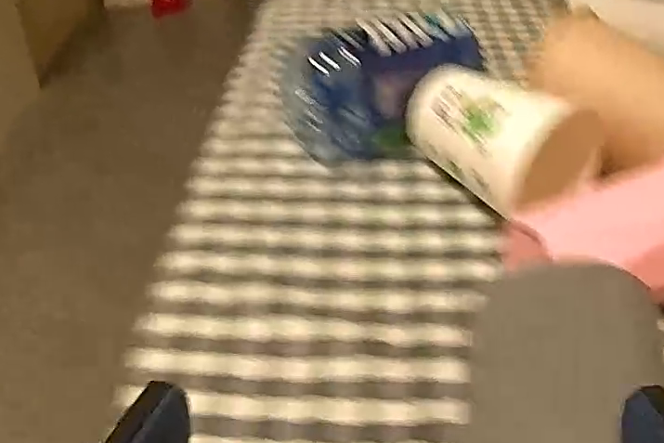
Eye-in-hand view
To bring the brown paper cup at 649,100 to the white cup at 515,147, should the robot move it toward the left or the right side of the image?
A. left B. right
Answer:
A
Is the white cup at 515,147 less broad than 11 cm?
A. No B. Yes
Answer:
B
